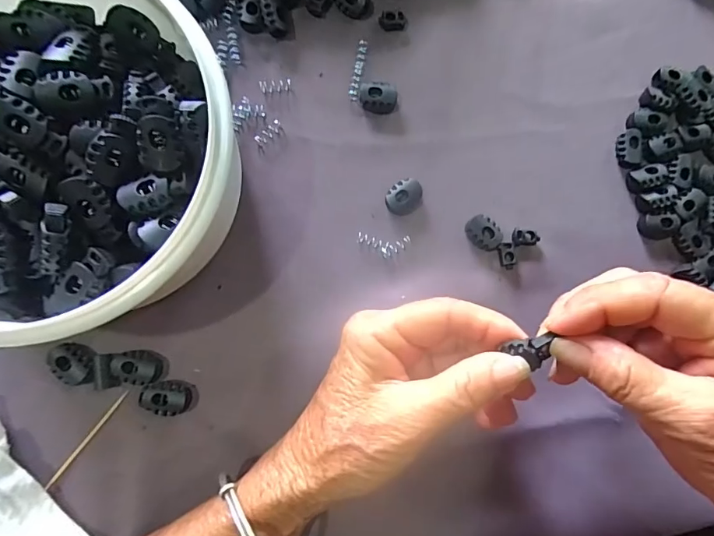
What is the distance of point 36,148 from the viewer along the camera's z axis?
0.629 ft

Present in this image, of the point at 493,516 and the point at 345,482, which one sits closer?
the point at 345,482

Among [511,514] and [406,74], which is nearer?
[511,514]

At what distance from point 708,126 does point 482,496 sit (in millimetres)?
262

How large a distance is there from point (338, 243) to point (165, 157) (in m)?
0.102

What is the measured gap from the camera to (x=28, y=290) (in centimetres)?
20.2

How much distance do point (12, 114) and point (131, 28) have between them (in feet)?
0.212

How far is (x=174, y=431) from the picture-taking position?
0.251 meters

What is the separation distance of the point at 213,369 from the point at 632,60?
0.318 metres

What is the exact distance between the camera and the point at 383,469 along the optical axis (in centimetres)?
18.7

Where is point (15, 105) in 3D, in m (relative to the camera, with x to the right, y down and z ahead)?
(-0.130, -0.062, 0.185)

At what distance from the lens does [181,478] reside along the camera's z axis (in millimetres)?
247

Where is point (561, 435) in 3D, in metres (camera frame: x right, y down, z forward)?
(0.121, 0.098, 0.250)

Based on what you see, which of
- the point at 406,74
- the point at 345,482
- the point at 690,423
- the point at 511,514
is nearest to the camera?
the point at 690,423

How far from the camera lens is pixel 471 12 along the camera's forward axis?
10.47 inches

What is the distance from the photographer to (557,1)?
27.1 cm

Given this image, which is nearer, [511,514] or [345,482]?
[345,482]

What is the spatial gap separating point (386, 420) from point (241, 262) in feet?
0.407

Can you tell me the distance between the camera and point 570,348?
175 mm

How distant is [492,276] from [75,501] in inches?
9.90

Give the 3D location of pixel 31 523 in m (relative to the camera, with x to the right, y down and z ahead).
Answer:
(-0.157, 0.124, 0.234)

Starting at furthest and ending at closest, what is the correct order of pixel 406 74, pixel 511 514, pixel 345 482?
pixel 406 74
pixel 511 514
pixel 345 482

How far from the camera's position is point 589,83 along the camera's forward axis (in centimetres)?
26.8
